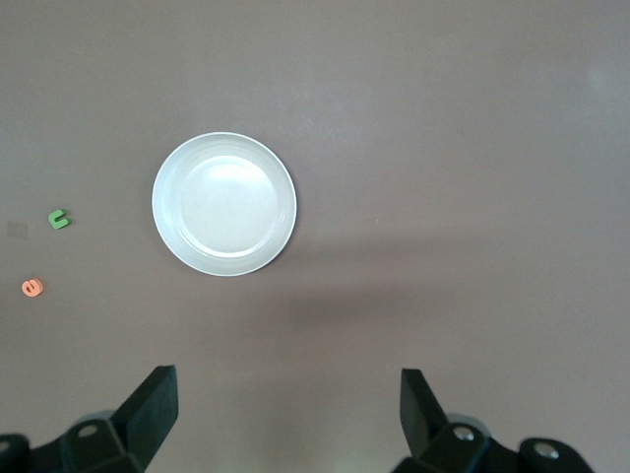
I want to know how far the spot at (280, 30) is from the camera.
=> Around 50.7 cm
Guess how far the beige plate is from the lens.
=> Around 54.1 cm
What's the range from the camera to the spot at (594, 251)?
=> Around 54.9 cm
